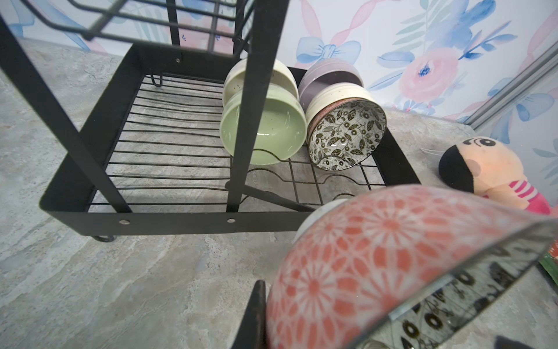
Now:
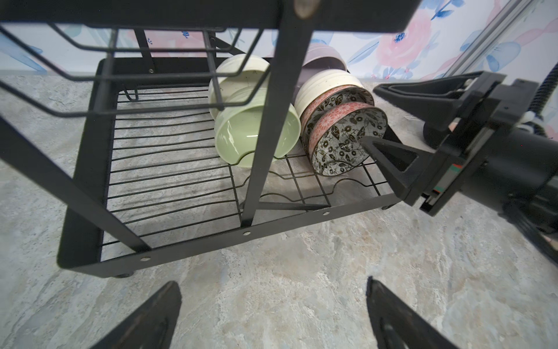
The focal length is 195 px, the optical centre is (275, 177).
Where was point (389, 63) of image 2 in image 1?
[412, 96]
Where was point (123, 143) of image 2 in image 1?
[137, 120]
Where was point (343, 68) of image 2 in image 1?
[360, 86]
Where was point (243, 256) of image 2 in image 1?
[226, 248]
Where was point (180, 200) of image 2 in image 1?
[177, 179]
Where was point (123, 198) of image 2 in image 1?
[124, 167]
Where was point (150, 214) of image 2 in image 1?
[145, 186]
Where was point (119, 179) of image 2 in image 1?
[125, 150]
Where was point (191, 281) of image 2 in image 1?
[167, 261]
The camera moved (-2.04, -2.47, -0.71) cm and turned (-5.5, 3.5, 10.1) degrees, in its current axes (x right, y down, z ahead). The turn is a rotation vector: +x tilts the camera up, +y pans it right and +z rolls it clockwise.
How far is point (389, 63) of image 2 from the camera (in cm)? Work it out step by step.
Match in image 1: (412, 96)
Lens distortion: small, but non-square pixels can throw off triangulation
Estimated depth ≈ 52.7 cm
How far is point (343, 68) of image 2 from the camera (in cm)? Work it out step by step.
Match in image 1: (360, 86)
Lens distortion: small, but non-square pixels can throw off triangulation
Estimated depth ≈ 31.8 cm
